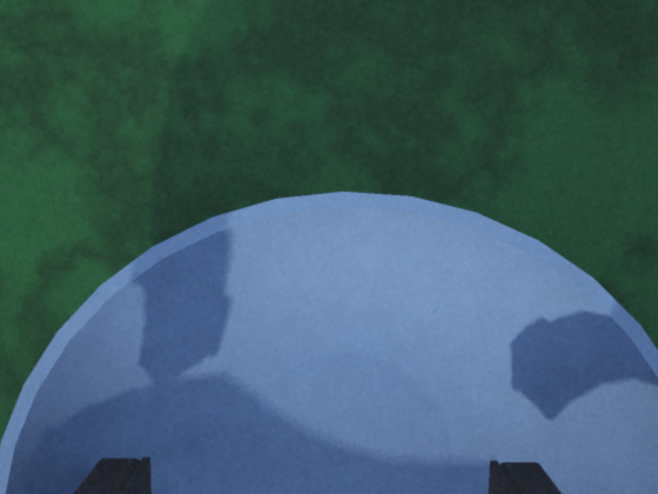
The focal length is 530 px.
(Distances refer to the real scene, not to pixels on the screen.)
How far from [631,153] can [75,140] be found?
15.5 centimetres

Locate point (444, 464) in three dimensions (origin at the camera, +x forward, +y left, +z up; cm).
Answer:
(15.3, -3.3, -6.2)

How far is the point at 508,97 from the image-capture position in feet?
0.476

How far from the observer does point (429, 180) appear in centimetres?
14.8

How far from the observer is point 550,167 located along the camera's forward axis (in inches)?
5.79

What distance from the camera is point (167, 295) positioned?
0.412 feet

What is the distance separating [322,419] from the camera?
0.152 m

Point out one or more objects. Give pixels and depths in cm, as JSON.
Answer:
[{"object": "bowl", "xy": [353, 374], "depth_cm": 15.0}]

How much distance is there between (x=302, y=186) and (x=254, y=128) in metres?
0.021

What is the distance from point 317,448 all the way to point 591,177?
0.355 ft

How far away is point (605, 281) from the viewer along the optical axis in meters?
0.150

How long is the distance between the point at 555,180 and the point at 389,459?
91 millimetres

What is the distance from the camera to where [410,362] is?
149 millimetres

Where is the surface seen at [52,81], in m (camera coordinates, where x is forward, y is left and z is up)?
(0.146, 0.077, 0.046)

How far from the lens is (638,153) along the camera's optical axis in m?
0.146
